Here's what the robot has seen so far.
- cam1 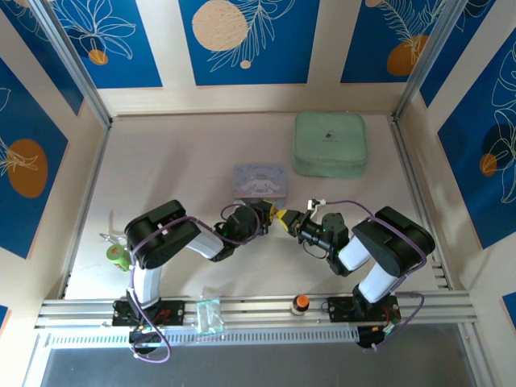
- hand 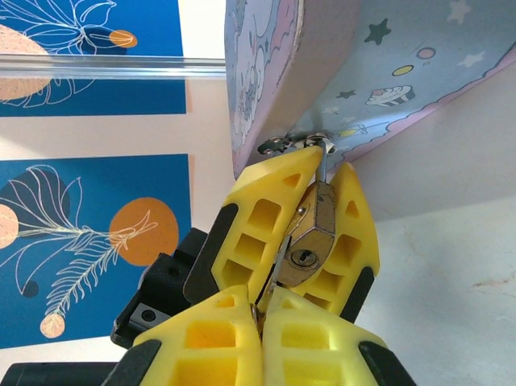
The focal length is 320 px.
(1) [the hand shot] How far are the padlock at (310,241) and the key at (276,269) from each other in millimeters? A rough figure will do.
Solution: 19 mm.
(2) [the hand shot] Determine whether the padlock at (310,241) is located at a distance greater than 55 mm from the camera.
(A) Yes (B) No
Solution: A
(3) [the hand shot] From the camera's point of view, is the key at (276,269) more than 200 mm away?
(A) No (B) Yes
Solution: A
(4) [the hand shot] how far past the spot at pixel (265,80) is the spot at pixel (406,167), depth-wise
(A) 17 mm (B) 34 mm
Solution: B
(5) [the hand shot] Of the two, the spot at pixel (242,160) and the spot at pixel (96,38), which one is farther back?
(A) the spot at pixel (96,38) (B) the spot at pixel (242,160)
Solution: A
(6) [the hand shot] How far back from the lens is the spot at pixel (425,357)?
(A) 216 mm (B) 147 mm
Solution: B
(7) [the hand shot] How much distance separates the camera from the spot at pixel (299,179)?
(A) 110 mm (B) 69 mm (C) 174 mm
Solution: A
